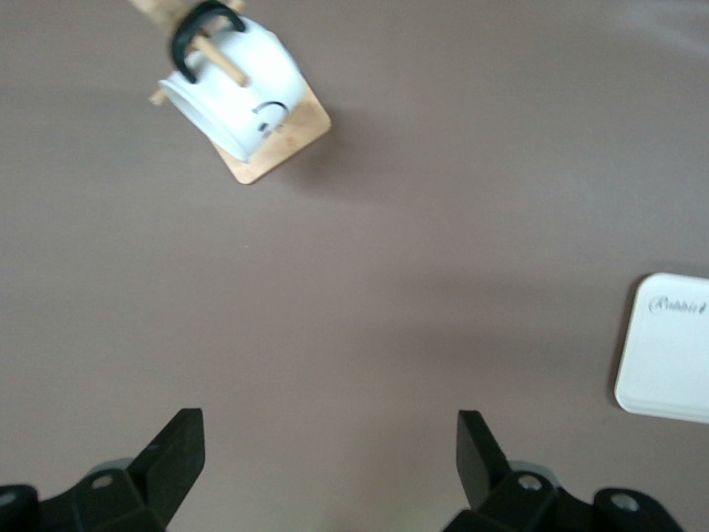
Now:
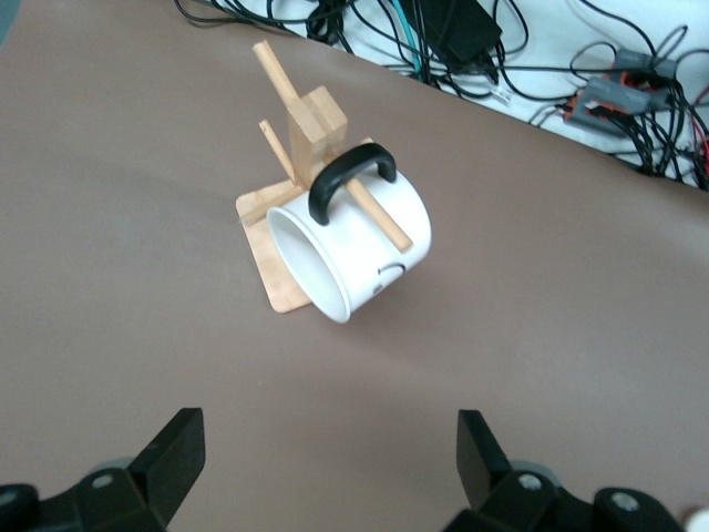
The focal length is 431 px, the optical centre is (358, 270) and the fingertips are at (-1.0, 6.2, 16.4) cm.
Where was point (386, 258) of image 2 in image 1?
[256, 99]
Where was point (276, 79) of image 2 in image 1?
out of view
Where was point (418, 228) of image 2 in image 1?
[279, 67]
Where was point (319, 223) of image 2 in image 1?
[191, 83]
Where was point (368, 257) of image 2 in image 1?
[239, 102]
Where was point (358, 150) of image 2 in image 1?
[196, 10]
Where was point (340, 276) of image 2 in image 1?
[223, 126]
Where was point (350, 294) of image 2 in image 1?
[239, 139]
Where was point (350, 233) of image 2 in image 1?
[218, 85]
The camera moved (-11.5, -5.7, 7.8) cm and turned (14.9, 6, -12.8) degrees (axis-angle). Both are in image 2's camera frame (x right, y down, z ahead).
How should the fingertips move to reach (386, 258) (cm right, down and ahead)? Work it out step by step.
Match in image 1: (256, 99)
Lens distortion: small
Without the rotation = (256, 99) rotated by (-14.9, -6, 12.8) degrees = (243, 194)
Parallax in x = 243 - 386 = -143 px
Pixels from centre = 243 - 358 = -115 px
Depth = (focal length * move right - pixels from centre * move ahead) / parallax = (431 * (-11.5) - (-115) * 7.8) / (-143) = (-4956.5 - (-897)) / (-143) = -4059.5 / (-143) = 28.4 cm
Right of the camera = (x - centre x) * depth / focal length = (386 - 358) * 28.4 / 431 = 1.8 cm
Down from the camera = (y - centre y) * depth / focal length = (258 - 270) * 28.4 / 431 = -0.8 cm
Offset = (right, down, depth) - fingertips = (1.8, -0.8, 28.4) - (-1.0, 6.2, 16.4) = (2.8, -7.0, 12.0) cm
Between the fingers? no
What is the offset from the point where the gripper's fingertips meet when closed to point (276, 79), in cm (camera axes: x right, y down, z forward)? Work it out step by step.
Match in image 1: out of view, so can't triangulate
Depth by eye ≈ 25.0 cm
Right of the camera = (x - centre x) * depth / focal length = (276 - 358) * 25.0 / 431 = -4.8 cm
Down from the camera = (y - centre y) * depth / focal length = (79 - 270) * 25.0 / 431 = -11.1 cm
Offset = (right, down, depth) - fingertips = (-4.8, -11.1, 25.0) - (-1.0, 6.2, 16.4) = (-3.8, -17.3, 8.6) cm
Between the fingers? no
